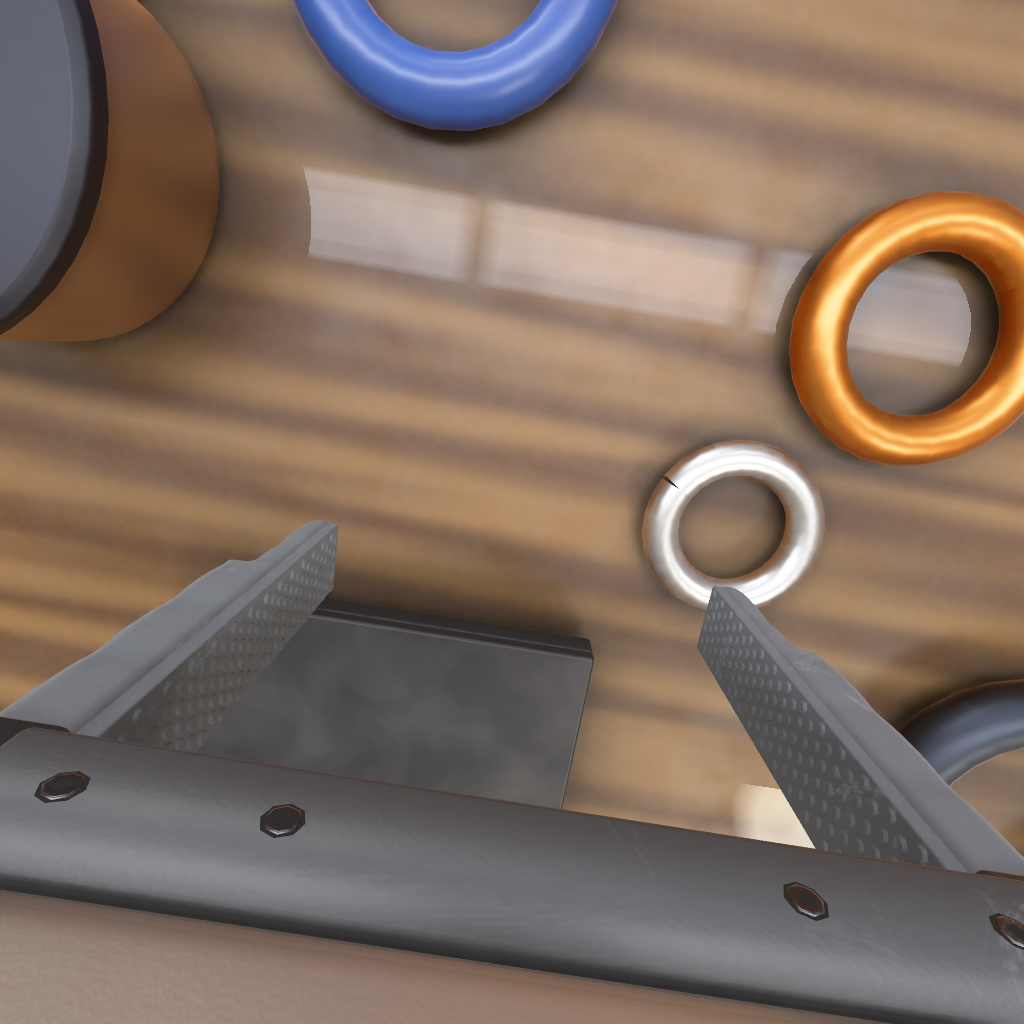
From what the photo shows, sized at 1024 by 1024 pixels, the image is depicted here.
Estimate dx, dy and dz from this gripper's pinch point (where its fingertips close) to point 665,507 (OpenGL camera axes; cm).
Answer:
(7.1, 2.8, -8.2)

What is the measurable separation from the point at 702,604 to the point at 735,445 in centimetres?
8.1

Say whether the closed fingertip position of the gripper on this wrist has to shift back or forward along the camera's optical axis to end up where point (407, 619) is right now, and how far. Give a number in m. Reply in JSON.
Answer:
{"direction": "forward", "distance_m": 0.097}

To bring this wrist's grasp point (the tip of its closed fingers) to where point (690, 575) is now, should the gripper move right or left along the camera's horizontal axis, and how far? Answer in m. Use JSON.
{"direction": "right", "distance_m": 0.086}

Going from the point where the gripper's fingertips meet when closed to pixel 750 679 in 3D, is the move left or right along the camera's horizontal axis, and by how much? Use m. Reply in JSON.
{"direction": "right", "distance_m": 0.062}

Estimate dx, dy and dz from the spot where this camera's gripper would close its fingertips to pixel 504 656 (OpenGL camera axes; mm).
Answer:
(-7, -46, -90)

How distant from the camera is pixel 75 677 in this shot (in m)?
0.10

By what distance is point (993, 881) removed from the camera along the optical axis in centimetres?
7.4

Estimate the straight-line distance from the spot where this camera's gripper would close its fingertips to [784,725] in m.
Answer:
0.09

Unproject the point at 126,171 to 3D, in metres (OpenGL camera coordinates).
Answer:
(-0.135, 0.120, -0.209)

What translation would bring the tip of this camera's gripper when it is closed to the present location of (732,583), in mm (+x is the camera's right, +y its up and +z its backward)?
(109, -10, -97)

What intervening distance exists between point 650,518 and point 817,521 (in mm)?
80

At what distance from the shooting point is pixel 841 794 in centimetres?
11.7

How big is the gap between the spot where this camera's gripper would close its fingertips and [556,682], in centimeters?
11.2

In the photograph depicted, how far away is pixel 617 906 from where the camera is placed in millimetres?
62

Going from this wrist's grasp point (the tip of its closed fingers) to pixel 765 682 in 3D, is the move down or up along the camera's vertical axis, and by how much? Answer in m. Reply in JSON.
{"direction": "down", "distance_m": 0.018}

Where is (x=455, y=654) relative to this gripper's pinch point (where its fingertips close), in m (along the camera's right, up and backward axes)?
(-0.031, -0.045, -0.090)

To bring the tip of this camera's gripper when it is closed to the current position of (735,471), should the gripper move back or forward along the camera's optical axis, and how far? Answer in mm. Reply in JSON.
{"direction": "forward", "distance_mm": 78}

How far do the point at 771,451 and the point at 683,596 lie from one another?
0.270 ft

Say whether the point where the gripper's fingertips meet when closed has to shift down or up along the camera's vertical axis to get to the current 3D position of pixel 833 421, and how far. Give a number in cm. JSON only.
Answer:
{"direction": "up", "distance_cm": 6.7}
